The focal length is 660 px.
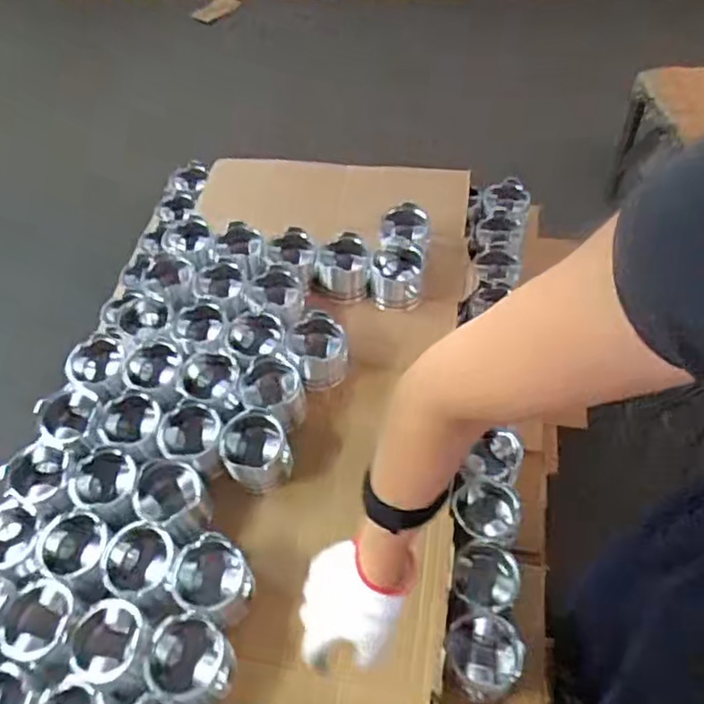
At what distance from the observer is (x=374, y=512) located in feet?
1.600

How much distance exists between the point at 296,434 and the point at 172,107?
41.74 inches

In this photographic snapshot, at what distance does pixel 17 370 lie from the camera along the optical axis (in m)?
1.967

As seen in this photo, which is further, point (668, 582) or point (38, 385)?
point (38, 385)

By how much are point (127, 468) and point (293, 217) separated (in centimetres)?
81.6

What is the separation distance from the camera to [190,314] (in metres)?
1.061

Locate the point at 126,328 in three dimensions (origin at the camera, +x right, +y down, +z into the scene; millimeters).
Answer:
(-375, -39, 1075)

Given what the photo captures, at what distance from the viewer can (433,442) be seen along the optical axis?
41.5 cm

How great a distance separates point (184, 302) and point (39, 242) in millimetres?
1009

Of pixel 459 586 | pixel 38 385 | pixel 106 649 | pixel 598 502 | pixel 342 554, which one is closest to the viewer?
pixel 342 554

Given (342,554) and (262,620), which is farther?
(262,620)

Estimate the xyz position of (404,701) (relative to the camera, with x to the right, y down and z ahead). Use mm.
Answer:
(63, 418, 790)

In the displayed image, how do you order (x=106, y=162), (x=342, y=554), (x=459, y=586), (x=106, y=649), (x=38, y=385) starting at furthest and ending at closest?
1. (x=38, y=385)
2. (x=106, y=162)
3. (x=459, y=586)
4. (x=106, y=649)
5. (x=342, y=554)

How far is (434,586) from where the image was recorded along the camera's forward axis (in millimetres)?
855

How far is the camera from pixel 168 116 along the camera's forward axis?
1.682 meters

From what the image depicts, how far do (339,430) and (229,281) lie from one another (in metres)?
0.321

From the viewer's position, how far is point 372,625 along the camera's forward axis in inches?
21.70

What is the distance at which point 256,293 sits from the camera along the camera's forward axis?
1.114m

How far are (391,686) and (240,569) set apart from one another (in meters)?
0.230

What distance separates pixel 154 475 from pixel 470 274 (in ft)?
2.228

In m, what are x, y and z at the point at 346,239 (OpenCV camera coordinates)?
(-0.010, -0.201, 1.171)

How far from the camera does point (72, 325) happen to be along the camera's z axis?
1.986m

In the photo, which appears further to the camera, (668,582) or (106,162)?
(106,162)
